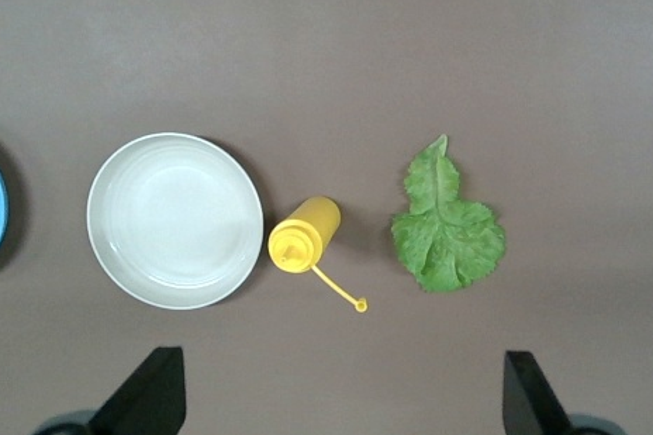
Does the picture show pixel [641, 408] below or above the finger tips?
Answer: Below
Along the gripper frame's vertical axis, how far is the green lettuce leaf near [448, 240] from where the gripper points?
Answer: Down by 7.0 cm
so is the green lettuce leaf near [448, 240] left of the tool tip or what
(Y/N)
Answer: N
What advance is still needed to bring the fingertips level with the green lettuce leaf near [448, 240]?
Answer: About 42.0 cm
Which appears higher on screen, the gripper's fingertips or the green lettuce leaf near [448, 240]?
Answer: The green lettuce leaf near [448, 240]
